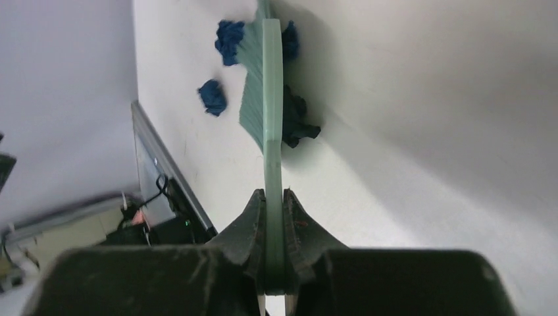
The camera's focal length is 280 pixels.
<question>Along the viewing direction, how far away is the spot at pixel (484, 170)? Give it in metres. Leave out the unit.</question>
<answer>0.13</answer>
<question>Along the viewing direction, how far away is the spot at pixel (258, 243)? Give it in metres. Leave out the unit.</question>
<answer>0.08</answer>
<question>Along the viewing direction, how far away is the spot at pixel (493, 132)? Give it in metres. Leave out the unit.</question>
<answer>0.12</answer>
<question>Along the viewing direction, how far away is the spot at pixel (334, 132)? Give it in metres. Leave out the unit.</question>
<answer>0.19</answer>
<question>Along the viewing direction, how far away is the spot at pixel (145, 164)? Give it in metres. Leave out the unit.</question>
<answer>0.64</answer>
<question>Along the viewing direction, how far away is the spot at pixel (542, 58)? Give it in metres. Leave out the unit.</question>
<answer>0.10</answer>
